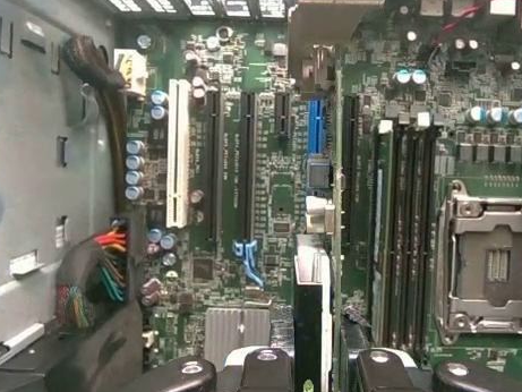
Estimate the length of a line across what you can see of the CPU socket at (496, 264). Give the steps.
True size ≈ 8.4 cm
Edge pixels: (494, 333), (499, 198)
Size in the image = √((499 − 494)² + (333 − 198)²) = 135 px
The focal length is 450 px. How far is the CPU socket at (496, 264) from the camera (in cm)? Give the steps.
Distance = focal length × true size / size in the image = 450 × 8.4 / 135 = 28.0 cm
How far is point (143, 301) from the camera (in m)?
0.26
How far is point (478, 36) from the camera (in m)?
0.27
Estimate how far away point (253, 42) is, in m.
0.27
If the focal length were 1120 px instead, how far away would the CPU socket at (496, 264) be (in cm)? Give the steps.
Distance = focal length × true size / size in the image = 1120 × 8.4 / 135 = 69.7 cm
